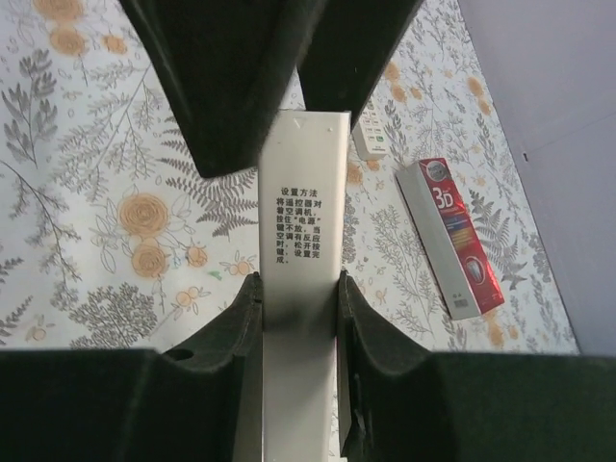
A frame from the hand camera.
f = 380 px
camera-to-spot at (208, 361) distance: 69 millimeters.
the spot at (175, 175) depth from viewpoint: 348 millimeters.
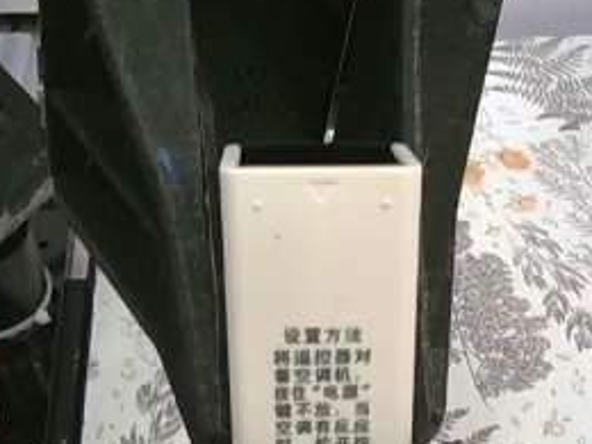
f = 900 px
camera-to-spot at (124, 74) distance: 143 millimeters.
the spot at (292, 162) depth from viewpoint: 133 millimeters.
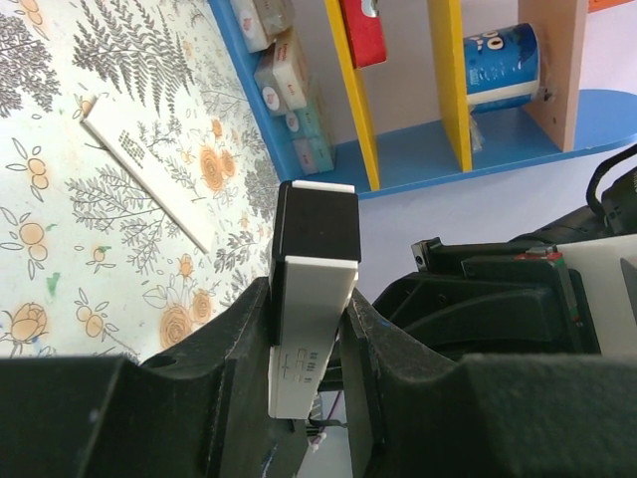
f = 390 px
camera-to-spot at (339, 202) distance: 106 millimeters.
the spot at (398, 106) depth from viewpoint: 718 millimeters.
